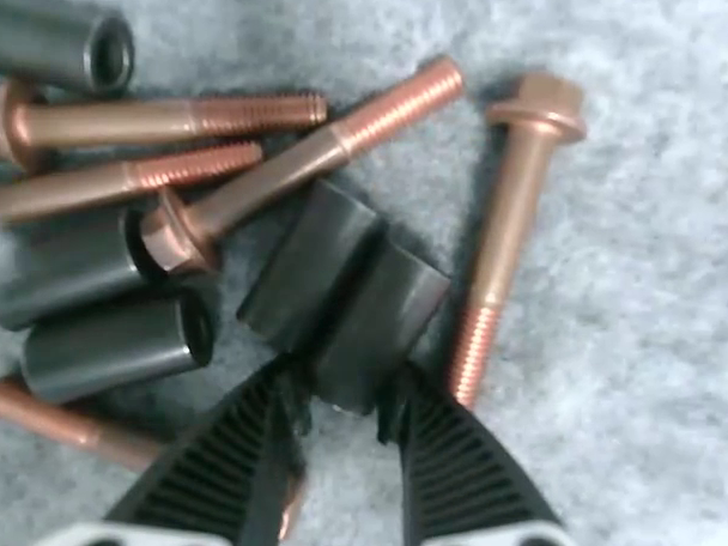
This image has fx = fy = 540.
Prompt: How far off is the copper bolt located at x=511, y=223 from whoever took this picture? Reply in plain English.
Response: Measured from the camera, the copper bolt located at x=511, y=223 is 11.7 centimetres away.

Prompt: How far back from the lens is the surface at x=13, y=177? Reply in plain English.
Response: The camera is separated from the surface at x=13, y=177 by 13.0 centimetres.

Prompt: At what distance from the camera does the black sleeve located at x=387, y=313 appear? Reply in plain English.
Response: The depth of the black sleeve located at x=387, y=313 is 11.6 centimetres.

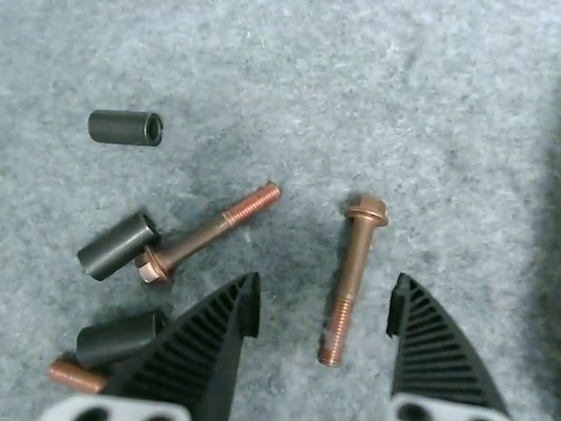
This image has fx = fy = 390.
Prompt: How far off is the bolt located at x=355, y=263 from whoever took this picture? Reply in plain English.
Response: Measured from the camera, the bolt located at x=355, y=263 is 16.8 centimetres away.

Prompt: How far back from the lens is the surface at x=114, y=172? Reply in plain English.
Response: The camera is separated from the surface at x=114, y=172 by 20.6 centimetres.

Prompt: At what distance from the camera does the surface at x=70, y=51 appear? Reply in plain English.
Response: The depth of the surface at x=70, y=51 is 24.1 centimetres.

